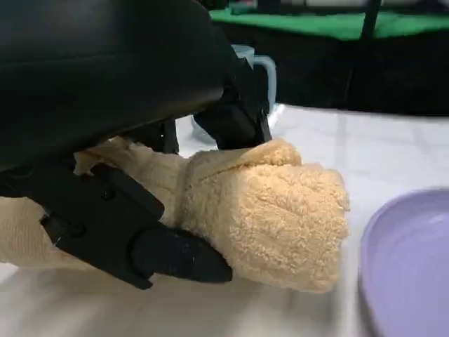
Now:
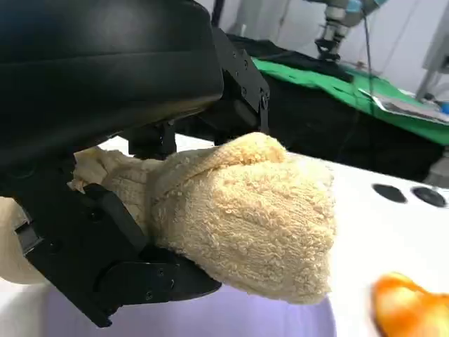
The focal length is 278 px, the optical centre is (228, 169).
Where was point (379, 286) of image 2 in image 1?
out of view
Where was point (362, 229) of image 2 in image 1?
out of view
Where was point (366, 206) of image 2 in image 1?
out of view
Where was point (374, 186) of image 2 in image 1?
out of view
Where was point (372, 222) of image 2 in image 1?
out of view
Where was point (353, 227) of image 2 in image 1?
out of view
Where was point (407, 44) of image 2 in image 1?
out of view
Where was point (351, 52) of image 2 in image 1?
out of view
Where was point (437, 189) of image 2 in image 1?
out of view
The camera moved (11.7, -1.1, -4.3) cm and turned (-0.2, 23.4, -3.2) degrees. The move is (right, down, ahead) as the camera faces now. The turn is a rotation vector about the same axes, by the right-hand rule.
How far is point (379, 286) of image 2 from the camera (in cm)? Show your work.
Same point in image 1: out of view, so can't triangulate
Depth ≈ 24.6 cm
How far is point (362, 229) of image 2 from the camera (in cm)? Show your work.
Same point in image 1: out of view, so can't triangulate
Depth ≈ 35.0 cm
